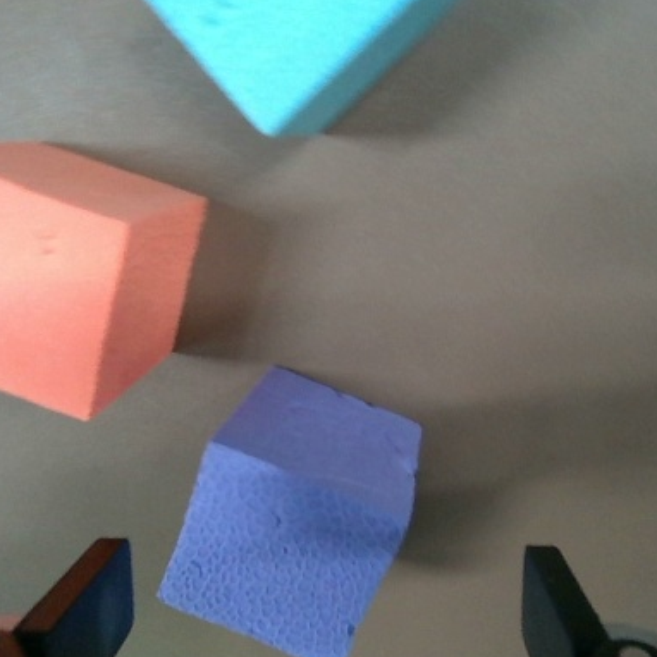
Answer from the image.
Which gripper-frame move puts the fingers right at the blue block at (281, 4)?
Left: 0.009 meters, up: 0.134 meters and back: 0.008 meters
Is the orange block at (38, 277) found on the right side of the jaws from the camera's view? Yes or no?
No
gripper pushed 0.03 meters where it points... still short of the orange block at (38, 277)? Yes or no?
No
In the tool frame, what's the up-or-down component of the offset to the orange block at (38, 277) from the tool axis?
Up: 0.074 meters
How much lateral travel brings the tool tip in line with the purple block at (294, 518)?
Left: 0.011 meters
How far in front of the end effector tip, along its axis, is the purple block at (294, 518)?
Approx. 0.021 meters
Along the tool's up/down axis, how far is the purple block at (294, 518) from the gripper's pointing line?
Up: 0.007 meters
